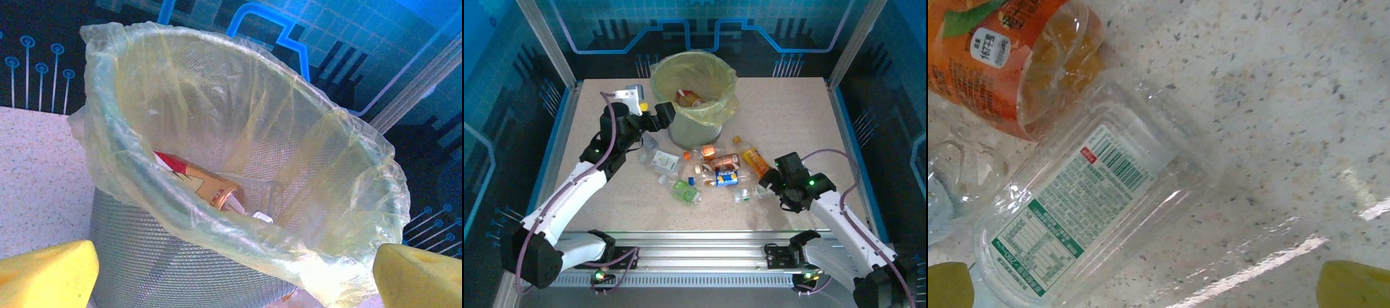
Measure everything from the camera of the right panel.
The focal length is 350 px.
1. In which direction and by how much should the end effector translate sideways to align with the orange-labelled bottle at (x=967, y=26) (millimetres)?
Roughly 61 mm left for the orange-labelled bottle at (x=967, y=26).
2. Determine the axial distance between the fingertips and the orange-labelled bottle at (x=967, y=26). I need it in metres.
0.059 m from the fingertips.
